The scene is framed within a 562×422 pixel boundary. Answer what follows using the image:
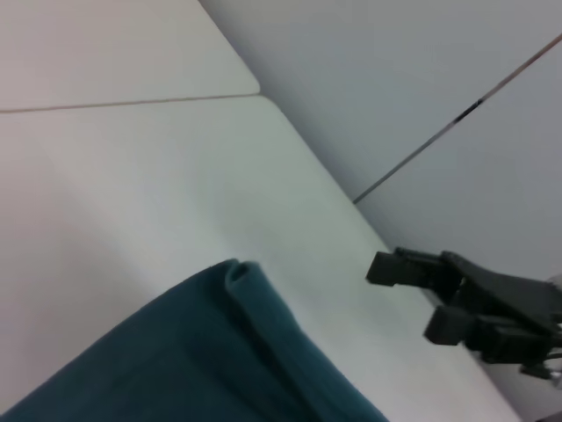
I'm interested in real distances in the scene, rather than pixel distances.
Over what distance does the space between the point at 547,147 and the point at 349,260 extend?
0.261 m

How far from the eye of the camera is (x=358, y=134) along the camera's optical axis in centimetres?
73.6

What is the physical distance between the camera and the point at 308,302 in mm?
538

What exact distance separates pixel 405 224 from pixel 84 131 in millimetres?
441

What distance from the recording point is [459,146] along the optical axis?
2.204 feet

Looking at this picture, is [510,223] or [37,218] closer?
[37,218]

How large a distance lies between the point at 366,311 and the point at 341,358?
0.298ft

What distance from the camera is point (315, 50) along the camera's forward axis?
0.739 m

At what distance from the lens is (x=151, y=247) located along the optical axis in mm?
445

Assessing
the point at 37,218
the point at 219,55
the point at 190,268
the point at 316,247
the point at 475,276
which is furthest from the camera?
the point at 219,55

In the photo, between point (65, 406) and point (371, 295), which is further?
point (371, 295)

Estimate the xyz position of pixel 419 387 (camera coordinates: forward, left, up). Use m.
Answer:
(0.579, -0.155, -0.185)

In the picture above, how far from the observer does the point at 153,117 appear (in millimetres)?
552

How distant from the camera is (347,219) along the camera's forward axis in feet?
2.276

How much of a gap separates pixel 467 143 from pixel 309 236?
23.4 centimetres

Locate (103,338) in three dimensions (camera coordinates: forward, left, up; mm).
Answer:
(353, 112, -81)

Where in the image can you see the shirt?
[237, 343]

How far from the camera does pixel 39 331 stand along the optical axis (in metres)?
0.342
